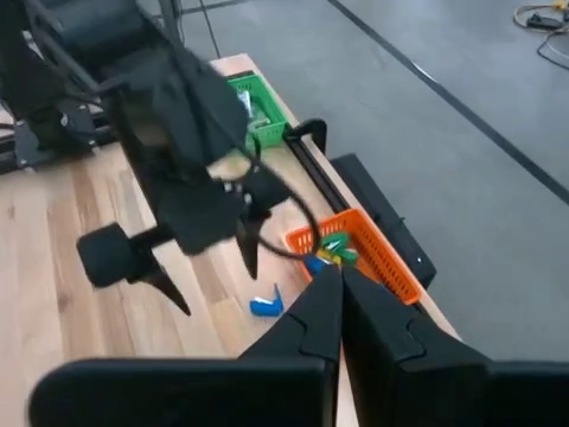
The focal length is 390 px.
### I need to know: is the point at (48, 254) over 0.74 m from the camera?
no

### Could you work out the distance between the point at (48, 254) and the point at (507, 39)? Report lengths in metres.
3.040

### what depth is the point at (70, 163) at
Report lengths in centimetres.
67.6

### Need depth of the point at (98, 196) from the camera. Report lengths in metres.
0.628

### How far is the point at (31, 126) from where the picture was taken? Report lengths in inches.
25.1

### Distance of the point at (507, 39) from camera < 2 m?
no

